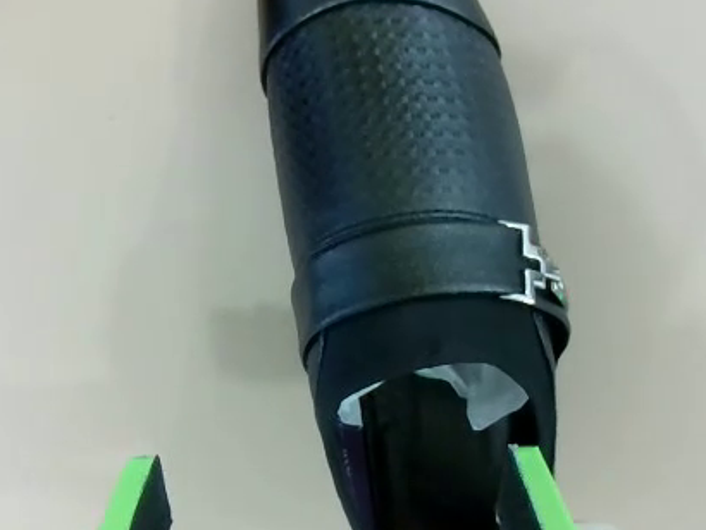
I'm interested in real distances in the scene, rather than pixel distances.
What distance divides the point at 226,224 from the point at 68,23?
0.111 metres

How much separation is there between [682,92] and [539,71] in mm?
63

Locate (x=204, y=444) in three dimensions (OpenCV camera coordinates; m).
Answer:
(-0.067, 0.081, 0.268)

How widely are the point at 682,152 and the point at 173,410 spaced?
245 millimetres

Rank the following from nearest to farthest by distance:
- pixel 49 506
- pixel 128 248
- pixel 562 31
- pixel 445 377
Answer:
pixel 445 377 → pixel 562 31 → pixel 128 248 → pixel 49 506

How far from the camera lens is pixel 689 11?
218 mm

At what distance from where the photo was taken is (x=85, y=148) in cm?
24.1

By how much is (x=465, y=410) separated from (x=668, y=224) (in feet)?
0.422

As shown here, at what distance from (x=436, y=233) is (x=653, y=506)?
205 mm

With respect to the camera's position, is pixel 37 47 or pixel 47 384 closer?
pixel 37 47

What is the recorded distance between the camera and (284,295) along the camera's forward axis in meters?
0.251

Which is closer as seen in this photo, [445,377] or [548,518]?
[548,518]

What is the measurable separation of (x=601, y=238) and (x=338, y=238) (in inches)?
4.95

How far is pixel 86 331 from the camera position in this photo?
259mm

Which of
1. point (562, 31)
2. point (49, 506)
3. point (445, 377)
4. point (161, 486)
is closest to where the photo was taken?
point (161, 486)

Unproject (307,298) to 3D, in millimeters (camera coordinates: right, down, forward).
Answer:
(-13, 9, 177)

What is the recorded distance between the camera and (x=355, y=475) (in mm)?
176

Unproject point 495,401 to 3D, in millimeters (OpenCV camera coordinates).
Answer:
(41, 39, 175)

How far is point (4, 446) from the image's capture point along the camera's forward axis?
0.275m

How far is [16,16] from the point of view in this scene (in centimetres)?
23.0

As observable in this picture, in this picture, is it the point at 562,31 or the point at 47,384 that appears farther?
the point at 47,384

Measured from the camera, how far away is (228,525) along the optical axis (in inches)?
10.89

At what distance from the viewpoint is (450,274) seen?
0.159 metres
